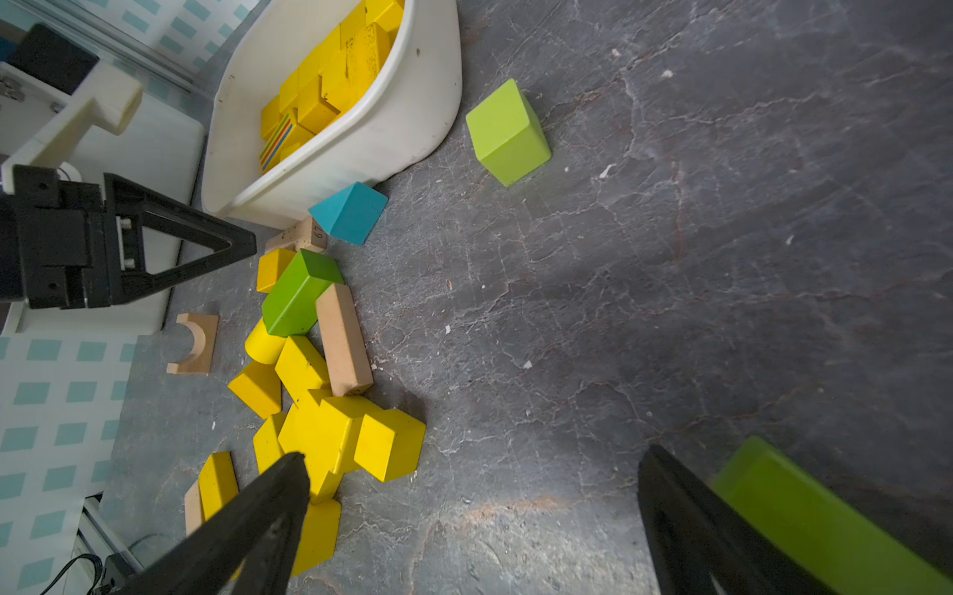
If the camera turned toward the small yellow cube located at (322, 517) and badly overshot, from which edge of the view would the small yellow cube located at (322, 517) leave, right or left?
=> right
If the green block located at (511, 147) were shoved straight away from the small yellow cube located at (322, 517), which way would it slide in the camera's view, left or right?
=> right
